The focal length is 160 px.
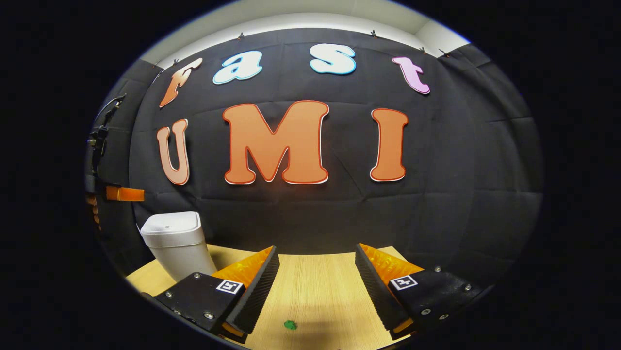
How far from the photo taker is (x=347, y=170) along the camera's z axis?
1.967 ft

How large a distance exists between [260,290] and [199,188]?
2.249ft

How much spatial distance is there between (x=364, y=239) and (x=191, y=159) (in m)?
0.913

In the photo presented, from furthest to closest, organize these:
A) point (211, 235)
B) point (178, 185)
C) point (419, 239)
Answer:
point (419, 239) > point (211, 235) > point (178, 185)

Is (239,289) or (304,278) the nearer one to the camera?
(239,289)

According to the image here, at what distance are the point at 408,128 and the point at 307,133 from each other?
463 millimetres

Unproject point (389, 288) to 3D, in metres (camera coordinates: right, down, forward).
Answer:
(0.047, 0.075, 0.063)

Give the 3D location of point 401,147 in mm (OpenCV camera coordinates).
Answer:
(394, -162, 595)

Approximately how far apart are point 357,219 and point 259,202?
1.398ft

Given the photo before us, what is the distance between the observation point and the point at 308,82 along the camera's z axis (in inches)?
20.26

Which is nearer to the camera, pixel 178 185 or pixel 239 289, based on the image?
pixel 239 289

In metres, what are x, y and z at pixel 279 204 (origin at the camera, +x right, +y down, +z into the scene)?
(-0.133, 0.110, 0.610)

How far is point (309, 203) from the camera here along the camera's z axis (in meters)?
0.618

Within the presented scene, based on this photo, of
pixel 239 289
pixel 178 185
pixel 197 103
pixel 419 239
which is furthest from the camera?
pixel 419 239

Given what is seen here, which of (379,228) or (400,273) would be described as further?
(379,228)

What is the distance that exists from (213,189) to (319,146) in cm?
49.2

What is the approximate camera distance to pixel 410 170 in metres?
0.623

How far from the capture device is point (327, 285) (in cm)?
47.3

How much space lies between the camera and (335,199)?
0.622 metres

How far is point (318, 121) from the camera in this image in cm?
53.9

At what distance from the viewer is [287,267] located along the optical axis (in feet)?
1.924

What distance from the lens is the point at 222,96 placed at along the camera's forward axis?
48.9 cm

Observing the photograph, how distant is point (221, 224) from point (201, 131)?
19.26 inches
